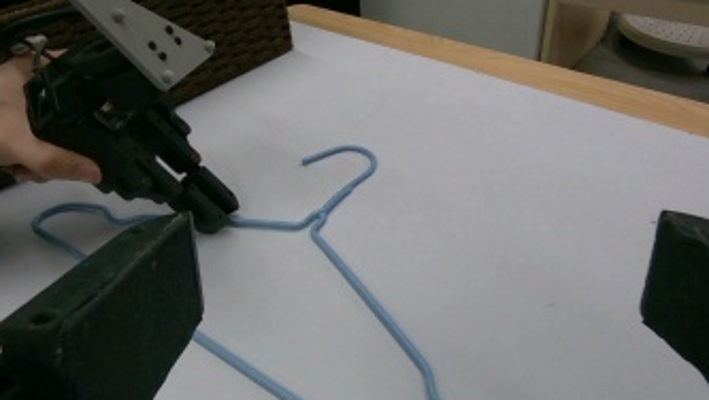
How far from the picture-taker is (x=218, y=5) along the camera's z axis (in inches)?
18.60

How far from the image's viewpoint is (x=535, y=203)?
0.32 m

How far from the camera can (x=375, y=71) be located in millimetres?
497

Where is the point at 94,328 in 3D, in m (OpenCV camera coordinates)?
(-0.034, 0.017, 0.063)

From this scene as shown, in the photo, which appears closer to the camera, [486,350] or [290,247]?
[486,350]

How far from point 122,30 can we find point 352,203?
178 millimetres

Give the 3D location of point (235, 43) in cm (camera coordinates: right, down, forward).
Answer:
(-12.7, -16.8, 50.2)

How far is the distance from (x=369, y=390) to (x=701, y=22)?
1313 mm

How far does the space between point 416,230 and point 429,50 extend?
1.023 feet

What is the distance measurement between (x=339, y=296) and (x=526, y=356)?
4.32 inches

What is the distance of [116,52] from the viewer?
262 millimetres

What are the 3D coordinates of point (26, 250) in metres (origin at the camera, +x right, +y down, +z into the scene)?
(-0.236, 0.036, 0.344)

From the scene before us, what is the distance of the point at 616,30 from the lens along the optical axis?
1.78 metres

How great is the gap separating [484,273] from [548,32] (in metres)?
1.32

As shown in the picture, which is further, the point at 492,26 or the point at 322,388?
the point at 492,26

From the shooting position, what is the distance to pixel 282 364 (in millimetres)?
250

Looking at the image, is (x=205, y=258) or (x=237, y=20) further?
(x=237, y=20)

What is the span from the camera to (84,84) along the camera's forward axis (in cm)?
26.5

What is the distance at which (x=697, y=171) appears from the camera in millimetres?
325

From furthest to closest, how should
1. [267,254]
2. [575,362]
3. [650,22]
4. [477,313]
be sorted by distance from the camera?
[650,22], [267,254], [477,313], [575,362]

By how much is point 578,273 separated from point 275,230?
19.9 cm

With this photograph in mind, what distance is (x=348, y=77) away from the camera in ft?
1.62

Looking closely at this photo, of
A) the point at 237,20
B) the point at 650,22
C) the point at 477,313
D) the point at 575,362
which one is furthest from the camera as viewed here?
the point at 650,22
